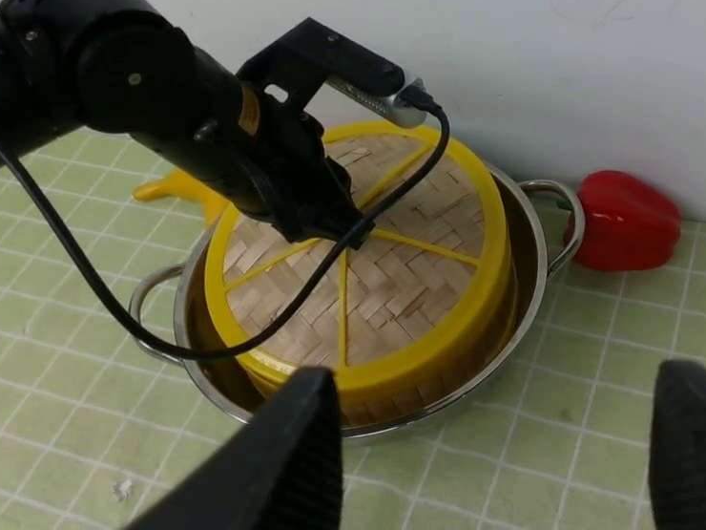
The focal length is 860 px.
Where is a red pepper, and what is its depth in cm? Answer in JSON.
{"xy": [633, 218], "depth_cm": 66.3}
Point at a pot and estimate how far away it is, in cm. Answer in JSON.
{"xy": [221, 380], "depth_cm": 60.9}
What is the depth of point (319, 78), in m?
0.517
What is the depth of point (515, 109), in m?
0.708
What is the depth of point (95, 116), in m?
0.393
